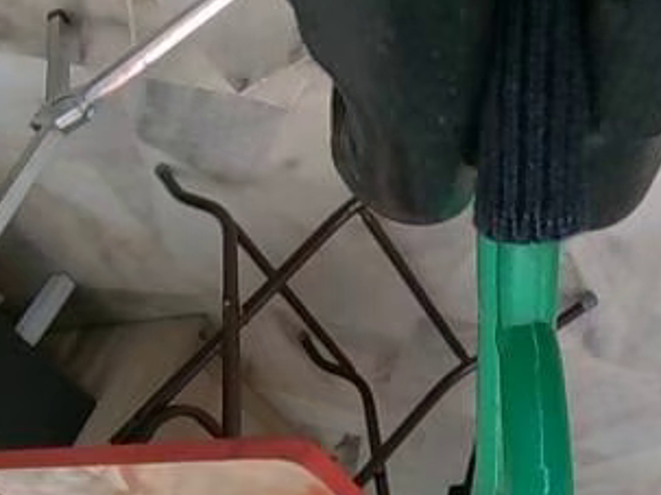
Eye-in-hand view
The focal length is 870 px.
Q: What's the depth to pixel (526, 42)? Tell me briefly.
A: The range from the camera to pixel (526, 42) is 66 millimeters.
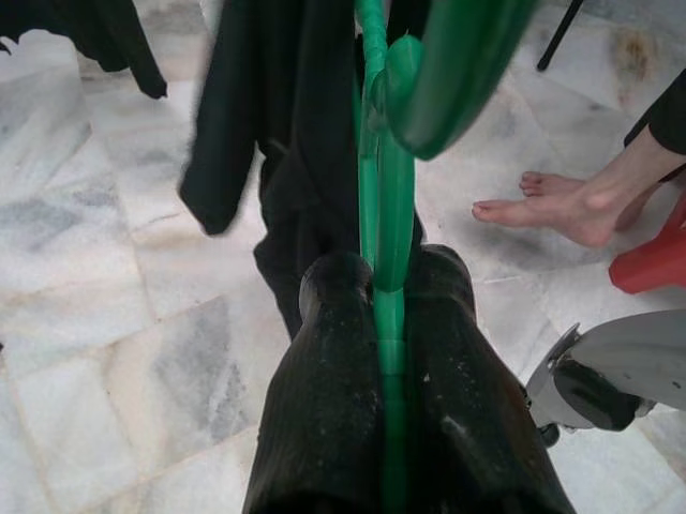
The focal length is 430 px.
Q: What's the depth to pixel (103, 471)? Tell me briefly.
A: The range from the camera to pixel (103, 471) is 720 millimeters.
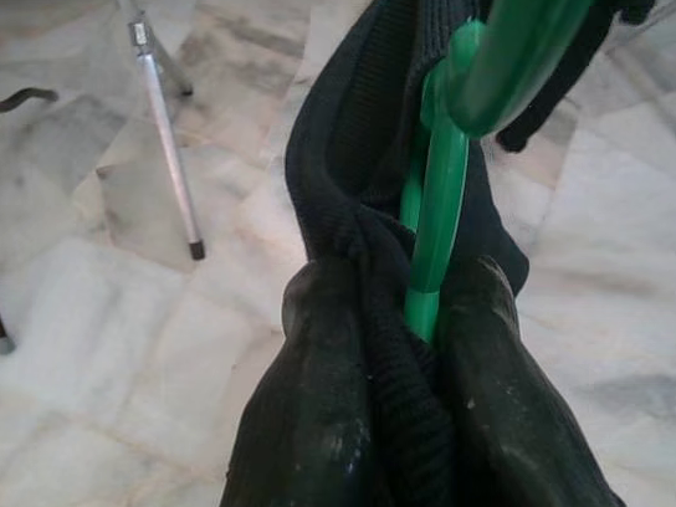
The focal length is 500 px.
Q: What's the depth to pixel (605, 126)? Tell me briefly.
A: The range from the camera to pixel (605, 126) is 1104 millimeters.
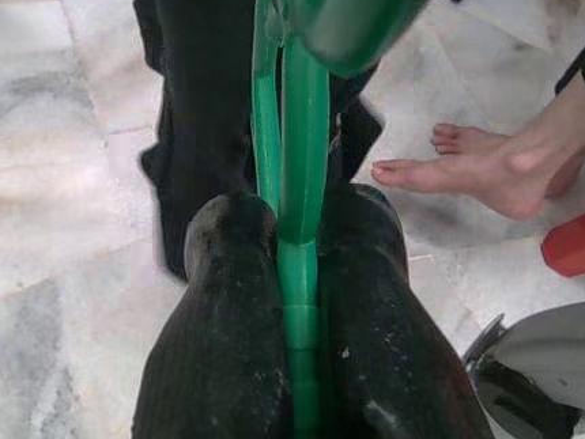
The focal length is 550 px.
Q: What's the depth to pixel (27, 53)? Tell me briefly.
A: The range from the camera to pixel (27, 53) is 875 millimeters.
